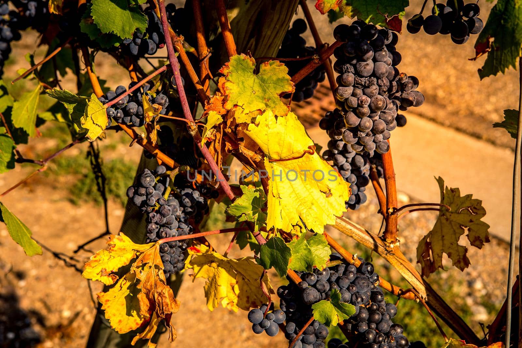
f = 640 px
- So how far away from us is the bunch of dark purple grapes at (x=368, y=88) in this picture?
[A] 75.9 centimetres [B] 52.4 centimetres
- [B]
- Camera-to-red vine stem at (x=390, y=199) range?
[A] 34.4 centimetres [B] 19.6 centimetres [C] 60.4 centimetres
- [C]
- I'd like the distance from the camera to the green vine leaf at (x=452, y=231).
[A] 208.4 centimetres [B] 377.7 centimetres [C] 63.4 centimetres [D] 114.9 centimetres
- [C]
